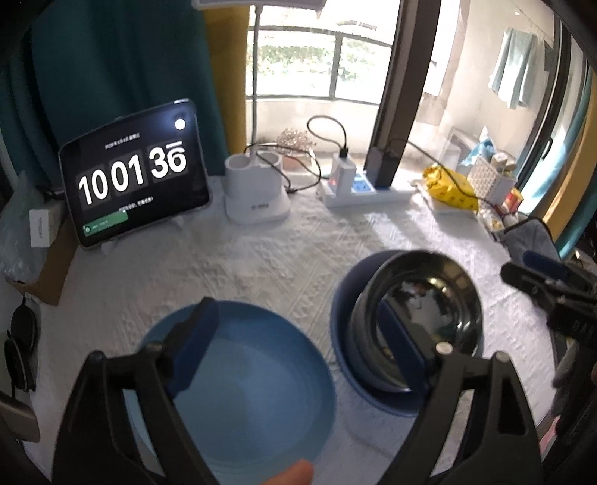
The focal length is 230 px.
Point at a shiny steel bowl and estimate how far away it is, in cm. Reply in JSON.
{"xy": [420, 308], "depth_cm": 18.0}
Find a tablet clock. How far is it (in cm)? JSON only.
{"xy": [134, 175], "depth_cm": 27.1}
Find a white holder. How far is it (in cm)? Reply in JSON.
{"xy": [253, 193], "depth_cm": 35.1}
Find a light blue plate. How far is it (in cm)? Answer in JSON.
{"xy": [253, 376], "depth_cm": 19.7}
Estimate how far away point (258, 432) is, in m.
0.160
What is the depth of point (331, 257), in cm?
31.5
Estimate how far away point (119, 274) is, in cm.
25.6
